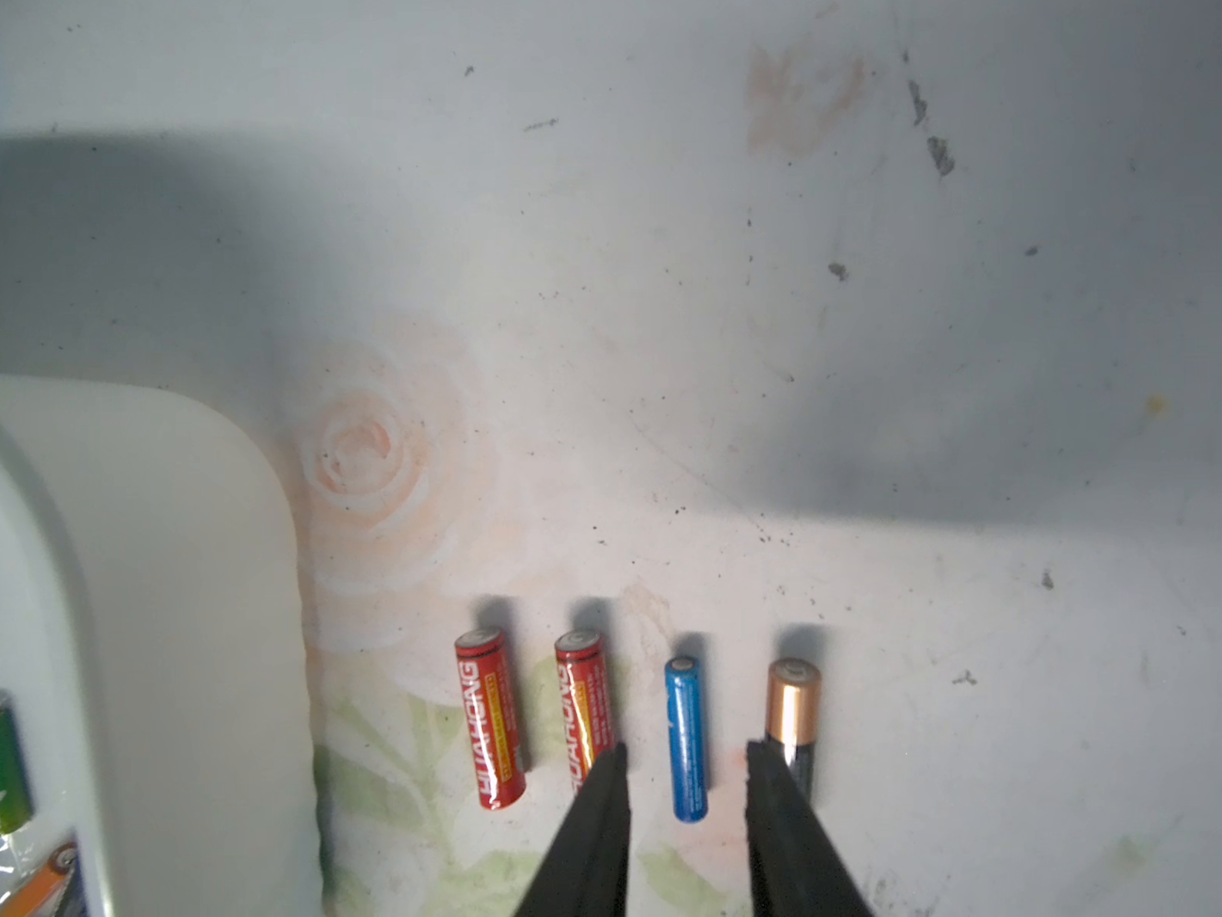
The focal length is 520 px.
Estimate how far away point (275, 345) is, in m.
0.15
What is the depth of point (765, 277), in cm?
13.4
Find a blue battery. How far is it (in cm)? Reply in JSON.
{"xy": [685, 694], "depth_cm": 14.4}
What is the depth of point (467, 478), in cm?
15.3
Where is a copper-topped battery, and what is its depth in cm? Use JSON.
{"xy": [793, 700], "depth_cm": 13.7}
